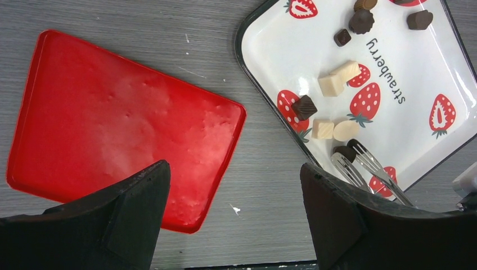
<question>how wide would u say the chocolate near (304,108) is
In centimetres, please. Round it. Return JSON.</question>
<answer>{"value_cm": 3}</answer>
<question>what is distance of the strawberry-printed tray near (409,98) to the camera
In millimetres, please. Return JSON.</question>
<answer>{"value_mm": 359}</answer>
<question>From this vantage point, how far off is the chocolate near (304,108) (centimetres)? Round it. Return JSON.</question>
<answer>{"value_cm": 32}</answer>
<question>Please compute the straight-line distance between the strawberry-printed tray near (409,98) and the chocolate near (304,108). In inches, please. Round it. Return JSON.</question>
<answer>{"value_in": 7}</answer>
